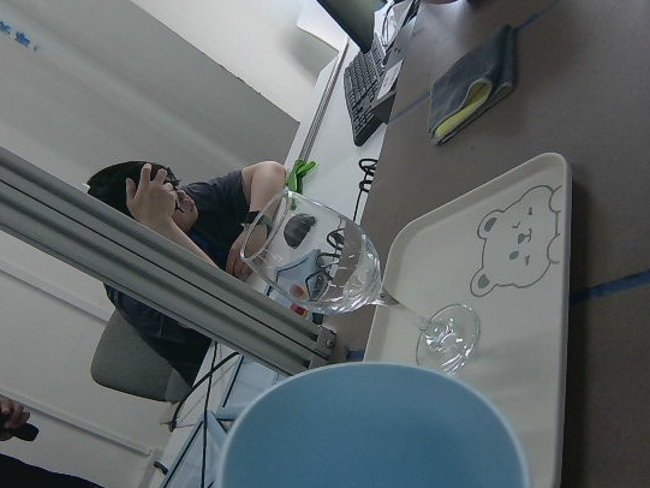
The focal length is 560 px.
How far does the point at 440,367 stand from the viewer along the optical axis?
47.1 centimetres

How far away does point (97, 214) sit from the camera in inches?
20.79

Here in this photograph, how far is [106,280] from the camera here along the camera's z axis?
0.53 meters

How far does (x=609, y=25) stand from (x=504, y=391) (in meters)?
0.37

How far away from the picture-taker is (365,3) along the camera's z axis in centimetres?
108.8

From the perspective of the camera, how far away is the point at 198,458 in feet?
3.11

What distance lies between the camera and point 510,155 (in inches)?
22.02

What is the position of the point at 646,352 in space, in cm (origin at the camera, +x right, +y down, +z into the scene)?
(19.6, 6.6, 33.8)

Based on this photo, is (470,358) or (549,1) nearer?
(470,358)

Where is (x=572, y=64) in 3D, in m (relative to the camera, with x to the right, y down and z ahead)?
(0.245, -0.178, 0.551)

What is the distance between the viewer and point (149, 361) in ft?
5.82

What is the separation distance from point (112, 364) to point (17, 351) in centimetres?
72.7

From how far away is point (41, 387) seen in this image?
2202 mm

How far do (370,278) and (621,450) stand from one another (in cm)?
19.5

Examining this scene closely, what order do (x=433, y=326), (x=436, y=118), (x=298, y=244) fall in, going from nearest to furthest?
(x=298, y=244) < (x=433, y=326) < (x=436, y=118)

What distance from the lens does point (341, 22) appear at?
0.97 metres

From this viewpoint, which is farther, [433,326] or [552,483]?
[433,326]

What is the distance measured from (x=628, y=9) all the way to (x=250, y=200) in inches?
44.32

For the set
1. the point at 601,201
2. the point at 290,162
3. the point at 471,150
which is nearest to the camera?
the point at 601,201

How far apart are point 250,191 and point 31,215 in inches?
40.72

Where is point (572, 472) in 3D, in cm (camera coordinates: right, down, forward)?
(15.0, 13.9, 33.6)

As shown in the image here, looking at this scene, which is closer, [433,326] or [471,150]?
[433,326]

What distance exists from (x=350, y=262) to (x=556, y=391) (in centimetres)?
16.3
